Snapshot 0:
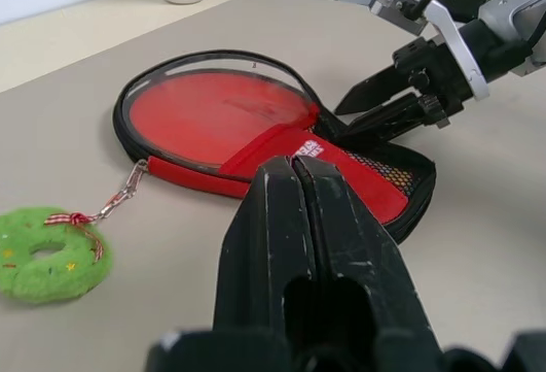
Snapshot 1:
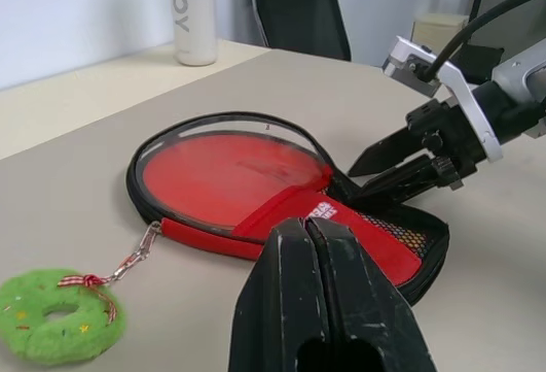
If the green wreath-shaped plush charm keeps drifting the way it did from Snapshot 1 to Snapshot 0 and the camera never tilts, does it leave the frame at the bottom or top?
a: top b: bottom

a

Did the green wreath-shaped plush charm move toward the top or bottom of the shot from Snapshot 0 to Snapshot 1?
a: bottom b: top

a

